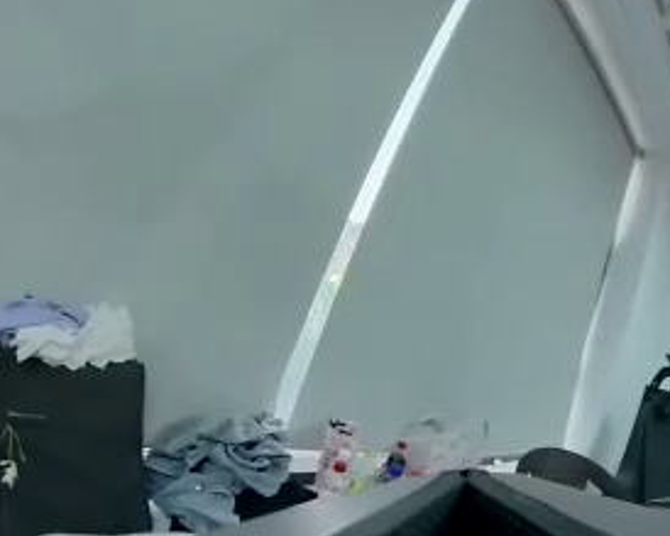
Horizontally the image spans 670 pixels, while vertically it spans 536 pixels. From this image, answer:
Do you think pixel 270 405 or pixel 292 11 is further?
pixel 270 405

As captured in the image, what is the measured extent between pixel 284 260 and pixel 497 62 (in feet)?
3.338

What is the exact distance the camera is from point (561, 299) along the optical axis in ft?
5.274

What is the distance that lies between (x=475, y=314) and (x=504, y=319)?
19.7 cm

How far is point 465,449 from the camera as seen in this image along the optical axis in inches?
45.23

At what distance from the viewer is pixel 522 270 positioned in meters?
1.410

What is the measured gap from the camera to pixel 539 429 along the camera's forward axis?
170.8 centimetres

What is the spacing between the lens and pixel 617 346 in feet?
5.556

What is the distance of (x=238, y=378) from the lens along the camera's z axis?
0.957 meters

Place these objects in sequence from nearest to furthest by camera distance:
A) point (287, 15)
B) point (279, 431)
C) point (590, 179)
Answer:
point (287, 15) → point (279, 431) → point (590, 179)

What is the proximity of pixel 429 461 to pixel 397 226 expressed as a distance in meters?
0.765

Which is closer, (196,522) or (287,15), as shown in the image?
(196,522)

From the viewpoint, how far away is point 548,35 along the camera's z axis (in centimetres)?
126.5

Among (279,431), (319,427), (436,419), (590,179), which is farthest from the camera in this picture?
(590,179)

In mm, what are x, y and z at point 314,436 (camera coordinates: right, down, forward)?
(-81, 508, 1088)

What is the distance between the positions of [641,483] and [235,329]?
1.008 metres

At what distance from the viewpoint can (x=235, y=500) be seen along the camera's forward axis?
31.91 inches

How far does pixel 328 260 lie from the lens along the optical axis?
1024 millimetres

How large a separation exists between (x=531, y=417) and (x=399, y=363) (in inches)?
40.75

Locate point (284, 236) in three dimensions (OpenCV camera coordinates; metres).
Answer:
(-0.125, -0.079, 0.954)

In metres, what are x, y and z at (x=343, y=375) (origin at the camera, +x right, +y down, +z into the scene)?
(0.017, 0.323, 1.104)

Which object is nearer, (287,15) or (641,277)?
(287,15)

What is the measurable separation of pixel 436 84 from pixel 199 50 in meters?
0.678
